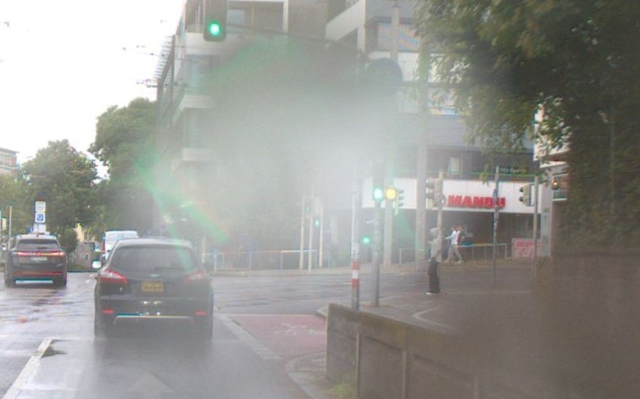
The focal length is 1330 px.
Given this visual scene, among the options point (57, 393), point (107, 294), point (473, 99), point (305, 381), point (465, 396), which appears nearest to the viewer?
point (465, 396)

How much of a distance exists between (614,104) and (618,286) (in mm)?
1671

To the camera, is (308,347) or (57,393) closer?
(57,393)

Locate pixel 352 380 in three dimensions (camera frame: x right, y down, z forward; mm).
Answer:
(293, 1610, 12499)

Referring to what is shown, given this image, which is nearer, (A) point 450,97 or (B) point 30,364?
(B) point 30,364

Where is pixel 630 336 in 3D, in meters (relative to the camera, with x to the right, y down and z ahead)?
(2.80, 1.19, 12.57)

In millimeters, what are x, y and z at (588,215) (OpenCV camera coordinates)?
(2727, 167, 14138)

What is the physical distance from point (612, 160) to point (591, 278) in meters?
1.21

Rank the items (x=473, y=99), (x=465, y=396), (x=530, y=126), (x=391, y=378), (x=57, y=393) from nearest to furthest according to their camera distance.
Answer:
(x=465, y=396) → (x=391, y=378) → (x=57, y=393) → (x=473, y=99) → (x=530, y=126)

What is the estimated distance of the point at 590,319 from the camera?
13.7 meters

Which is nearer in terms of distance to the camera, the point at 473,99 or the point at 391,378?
the point at 391,378

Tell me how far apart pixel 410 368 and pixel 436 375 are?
2.37 ft

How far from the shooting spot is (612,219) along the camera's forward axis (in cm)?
1305

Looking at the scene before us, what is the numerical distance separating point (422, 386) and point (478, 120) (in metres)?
6.90

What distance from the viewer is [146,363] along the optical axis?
50.9ft

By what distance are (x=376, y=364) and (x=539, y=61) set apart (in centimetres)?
424

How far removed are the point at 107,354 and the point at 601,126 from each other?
21.7 feet

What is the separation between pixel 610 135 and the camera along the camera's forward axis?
1345cm

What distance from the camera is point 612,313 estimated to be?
42.0ft

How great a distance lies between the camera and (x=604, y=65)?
13.2m

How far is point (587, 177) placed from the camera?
14265mm

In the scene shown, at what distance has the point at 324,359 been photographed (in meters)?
16.2

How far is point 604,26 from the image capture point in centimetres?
1323
